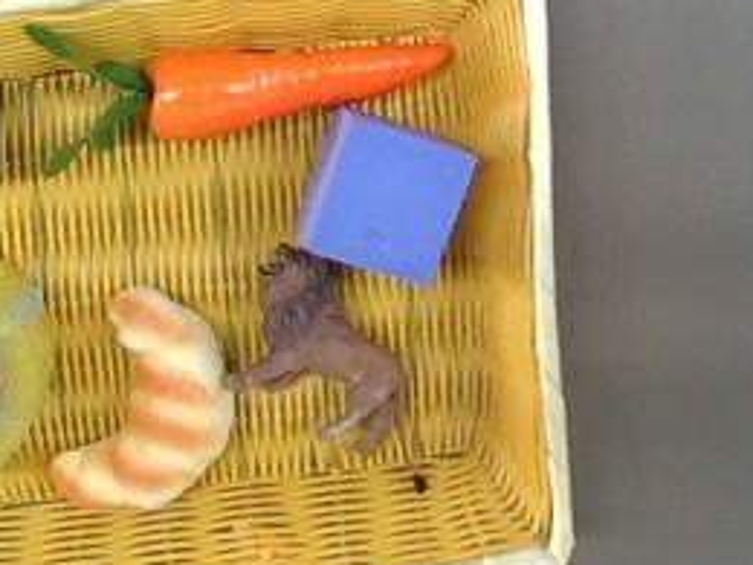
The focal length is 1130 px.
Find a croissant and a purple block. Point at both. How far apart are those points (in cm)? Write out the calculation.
Croissant: at (181, 407), depth ≈ 53.4 cm
Purple block: at (386, 186), depth ≈ 49.0 cm
Difference in the image plane ≈ 13.9 cm
Depth difference = 53.4 − 49.0 = 4.4 cm
Distance = √(difference in the image plane² + depth difference²) = √(13.9² + 4.4²) = 14.6 cm
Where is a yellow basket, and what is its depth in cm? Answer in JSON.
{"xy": [296, 520], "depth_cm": 55.4}
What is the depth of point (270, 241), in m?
0.555
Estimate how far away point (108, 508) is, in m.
0.558
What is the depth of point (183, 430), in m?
0.534
